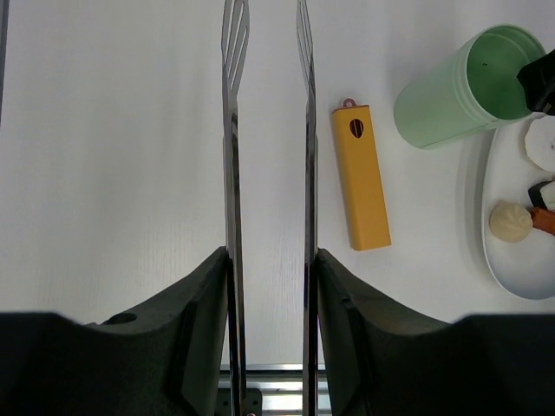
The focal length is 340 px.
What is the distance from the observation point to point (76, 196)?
1.453 ft

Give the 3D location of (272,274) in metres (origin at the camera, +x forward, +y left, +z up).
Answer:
(0.475, 0.009, -0.089)

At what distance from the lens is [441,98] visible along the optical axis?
396 millimetres

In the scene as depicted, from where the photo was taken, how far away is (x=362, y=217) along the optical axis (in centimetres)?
46.8

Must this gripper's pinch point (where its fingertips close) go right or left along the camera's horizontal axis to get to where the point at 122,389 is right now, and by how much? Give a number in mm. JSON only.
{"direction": "left", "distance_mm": 22}

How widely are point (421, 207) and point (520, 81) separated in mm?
202

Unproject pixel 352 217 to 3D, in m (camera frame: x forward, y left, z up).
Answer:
(0.473, -0.103, -0.010)

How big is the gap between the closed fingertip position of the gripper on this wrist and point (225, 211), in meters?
0.328

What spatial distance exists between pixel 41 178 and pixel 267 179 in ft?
0.977

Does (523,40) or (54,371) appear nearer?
(54,371)

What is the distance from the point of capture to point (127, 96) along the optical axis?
1.489 feet

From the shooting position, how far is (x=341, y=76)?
1.624 feet

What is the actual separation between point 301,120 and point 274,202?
125 millimetres

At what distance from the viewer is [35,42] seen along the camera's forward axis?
440mm

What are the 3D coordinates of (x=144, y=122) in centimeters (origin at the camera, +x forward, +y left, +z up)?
(45.6, 18.2, 12.0)

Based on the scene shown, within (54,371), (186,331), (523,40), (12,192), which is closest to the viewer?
(54,371)

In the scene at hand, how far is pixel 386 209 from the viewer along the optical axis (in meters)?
0.474

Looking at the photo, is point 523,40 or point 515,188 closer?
point 523,40

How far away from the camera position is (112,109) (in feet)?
1.479

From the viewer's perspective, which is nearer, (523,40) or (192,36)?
(523,40)

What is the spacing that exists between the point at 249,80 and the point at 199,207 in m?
0.193

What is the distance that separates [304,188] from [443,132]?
194 millimetres

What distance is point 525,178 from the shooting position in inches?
20.69

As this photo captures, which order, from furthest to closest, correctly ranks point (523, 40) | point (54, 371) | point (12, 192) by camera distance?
point (12, 192)
point (523, 40)
point (54, 371)

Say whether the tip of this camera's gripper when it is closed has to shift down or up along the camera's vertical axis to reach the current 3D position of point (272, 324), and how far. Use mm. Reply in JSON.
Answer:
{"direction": "down", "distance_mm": 140}

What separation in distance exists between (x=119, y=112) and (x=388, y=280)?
44.7 cm

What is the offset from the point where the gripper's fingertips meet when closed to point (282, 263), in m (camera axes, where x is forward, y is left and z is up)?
(0.328, -0.007, -0.055)
